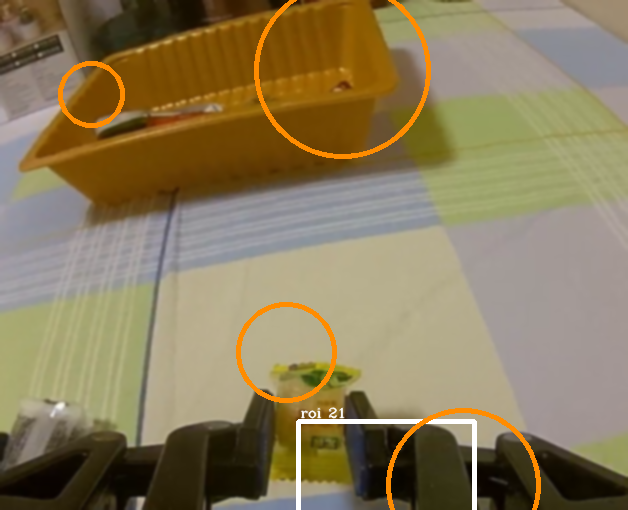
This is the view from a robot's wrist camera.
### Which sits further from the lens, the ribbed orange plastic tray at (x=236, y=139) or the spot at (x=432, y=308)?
the ribbed orange plastic tray at (x=236, y=139)

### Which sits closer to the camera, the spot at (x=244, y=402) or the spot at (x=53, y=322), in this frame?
the spot at (x=244, y=402)

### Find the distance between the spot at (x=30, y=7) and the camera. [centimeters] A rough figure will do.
48 cm

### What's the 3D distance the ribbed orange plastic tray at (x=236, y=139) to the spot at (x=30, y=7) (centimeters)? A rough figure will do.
39 cm

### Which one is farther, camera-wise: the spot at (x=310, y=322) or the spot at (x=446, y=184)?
the spot at (x=446, y=184)

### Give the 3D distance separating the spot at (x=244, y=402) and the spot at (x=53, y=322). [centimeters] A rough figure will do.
15 cm

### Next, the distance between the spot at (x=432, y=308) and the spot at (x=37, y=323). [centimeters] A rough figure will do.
24 cm

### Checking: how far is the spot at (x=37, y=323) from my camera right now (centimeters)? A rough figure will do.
29 cm

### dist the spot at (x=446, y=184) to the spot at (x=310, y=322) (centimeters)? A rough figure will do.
13 cm

